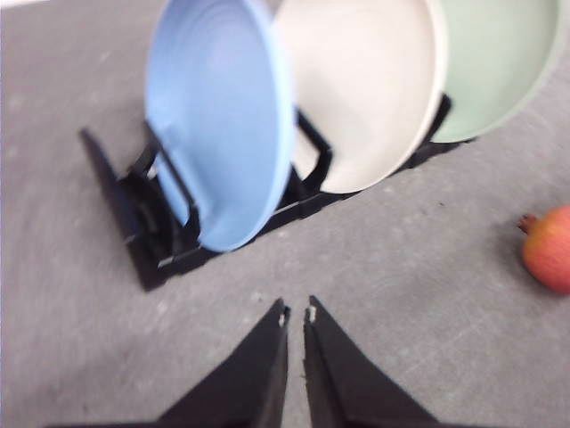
Input: distance from camera to point (127, 158) in cm? Tell me briefly.
Output: About 42.6 cm.
Input: Tell me the distance from the camera to point (421, 306). Answer in cm. Answer in a sentence.
Output: It's about 36.0 cm away.
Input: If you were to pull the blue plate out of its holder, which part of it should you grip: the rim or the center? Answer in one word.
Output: Rim
Input: Let me know the depth of the pomegranate @ (551, 249). Answer in cm. Tell me briefly.
Output: Looks like 35.1 cm.
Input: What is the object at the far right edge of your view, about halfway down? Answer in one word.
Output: Pomegranate
Input: Is point (270, 84) further back in the scene than point (517, 163)?
Output: No.
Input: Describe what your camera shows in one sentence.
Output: A black rack holds a blue, a cream and a pale green plate on a speckled grey surface, with a red fruit to the right and dark gripper fingertips at the bottom.
